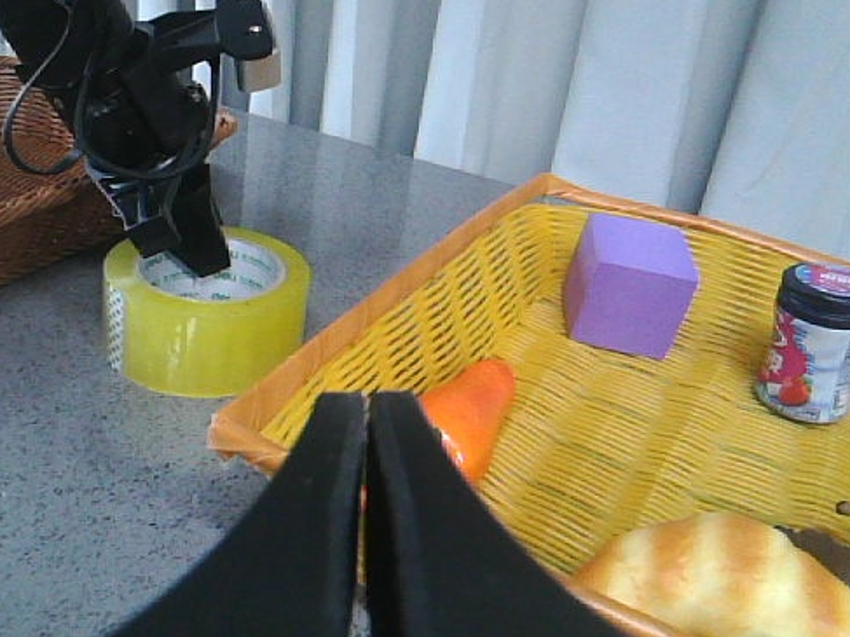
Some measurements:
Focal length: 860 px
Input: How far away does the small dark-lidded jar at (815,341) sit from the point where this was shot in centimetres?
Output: I'd say 45.4 centimeters.
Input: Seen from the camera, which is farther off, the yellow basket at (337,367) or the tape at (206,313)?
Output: I think the tape.
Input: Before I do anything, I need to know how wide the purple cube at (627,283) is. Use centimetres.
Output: Probably around 7.7 centimeters.
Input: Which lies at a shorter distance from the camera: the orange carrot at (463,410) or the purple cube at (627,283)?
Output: That would be the orange carrot.
